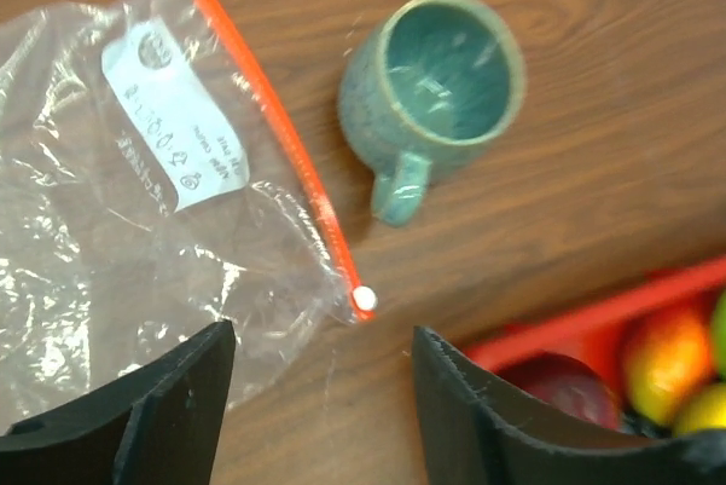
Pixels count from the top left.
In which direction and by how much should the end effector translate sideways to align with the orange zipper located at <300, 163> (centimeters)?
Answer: Just about 2 centimeters left.
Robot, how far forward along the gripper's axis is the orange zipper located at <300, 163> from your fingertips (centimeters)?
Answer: 18 centimeters forward.
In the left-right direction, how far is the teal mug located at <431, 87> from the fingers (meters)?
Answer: 0.07 meters right.
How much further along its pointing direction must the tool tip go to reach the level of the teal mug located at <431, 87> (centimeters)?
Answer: Still 25 centimeters.
